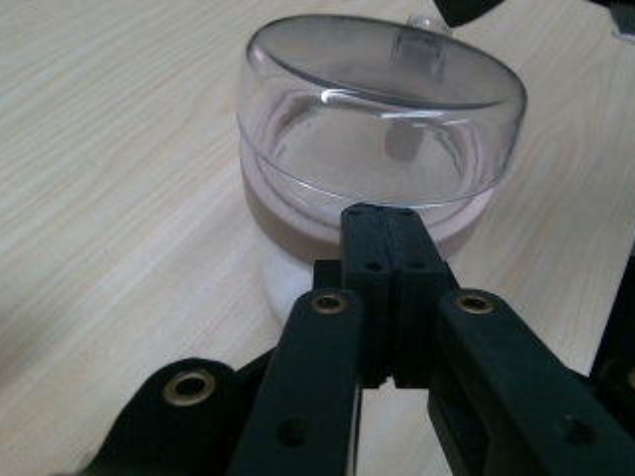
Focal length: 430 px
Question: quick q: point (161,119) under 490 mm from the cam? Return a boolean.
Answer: True

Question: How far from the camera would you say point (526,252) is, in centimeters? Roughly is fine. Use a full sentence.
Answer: Point (526,252) has a depth from the camera of 22 cm.

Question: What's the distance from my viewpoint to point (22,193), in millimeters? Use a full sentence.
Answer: From where the picture was taken, point (22,193) is about 238 mm away.

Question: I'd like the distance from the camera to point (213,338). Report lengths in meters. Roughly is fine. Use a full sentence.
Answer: Relative to the camera, point (213,338) sits at a depth of 0.19 m.

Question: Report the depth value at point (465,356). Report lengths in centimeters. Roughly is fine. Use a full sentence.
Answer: Relative to the camera, point (465,356) sits at a depth of 6 cm.

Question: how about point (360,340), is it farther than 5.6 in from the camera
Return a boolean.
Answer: False

